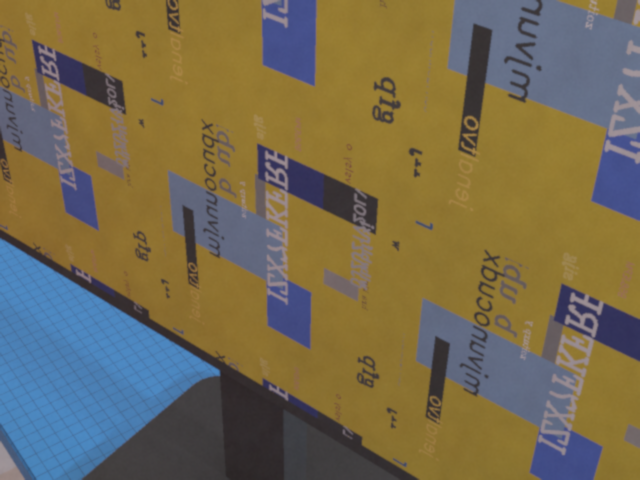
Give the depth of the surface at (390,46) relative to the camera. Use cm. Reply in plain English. From the lens, the surface at (390,46) is about 45.7 cm away.
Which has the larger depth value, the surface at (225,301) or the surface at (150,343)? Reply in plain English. Of the pair the surface at (225,301) and the surface at (150,343), the one farther out is the surface at (150,343).
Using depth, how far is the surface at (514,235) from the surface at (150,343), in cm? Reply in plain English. The segment joining the surface at (514,235) and the surface at (150,343) has a length of 49.2 cm.
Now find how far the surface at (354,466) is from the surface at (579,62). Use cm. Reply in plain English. As the crow flies, the surface at (579,62) to the surface at (354,466) is 45.4 cm.
